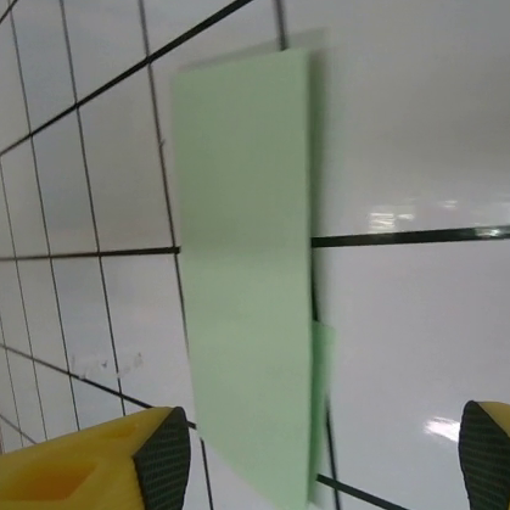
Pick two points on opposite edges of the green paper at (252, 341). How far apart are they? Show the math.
Actual size ~ 20.1 cm
Edges: (239, 61), (260, 493)
Apparent size = sqrt((260 - 239)**2 + (493 - 61)**2) = 433 px
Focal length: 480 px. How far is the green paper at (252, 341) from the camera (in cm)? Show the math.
Distance from the camera = focal length * actual size / apparent size = 480 * 20.1 / 433 = 22.3 cm
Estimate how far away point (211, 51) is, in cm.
21.3
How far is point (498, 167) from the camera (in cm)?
13.3
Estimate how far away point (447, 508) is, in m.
0.161
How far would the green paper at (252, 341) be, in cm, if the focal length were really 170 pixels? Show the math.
Distance from the camera = focal length * actual size / apparent size = 170 * 20.1 / 433 = 7.9 cm
